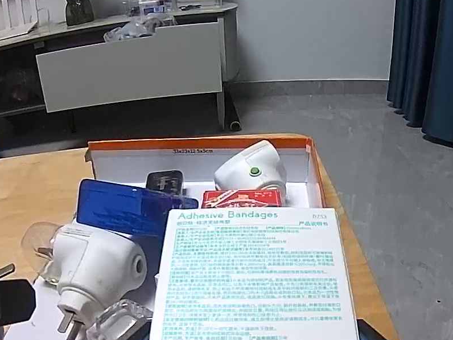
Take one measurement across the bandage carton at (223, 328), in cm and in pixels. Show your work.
Real size ≈ 6.4 cm
Opposite edges: (151, 328), (357, 329)
Size in pixels = √((357 − 151)² + (329 − 328)²) = 206 px
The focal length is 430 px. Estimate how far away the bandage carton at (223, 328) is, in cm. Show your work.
Distance = focal length × real size ÷ size in pixels = 430 × 6.4 ÷ 206 = 13.4 cm
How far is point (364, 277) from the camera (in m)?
0.32
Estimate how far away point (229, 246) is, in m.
0.15
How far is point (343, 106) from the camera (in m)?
1.75
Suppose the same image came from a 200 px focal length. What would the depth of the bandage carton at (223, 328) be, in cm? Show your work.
Distance = focal length × real size ÷ size in pixels = 200 × 6.4 ÷ 206 = 6.2 cm
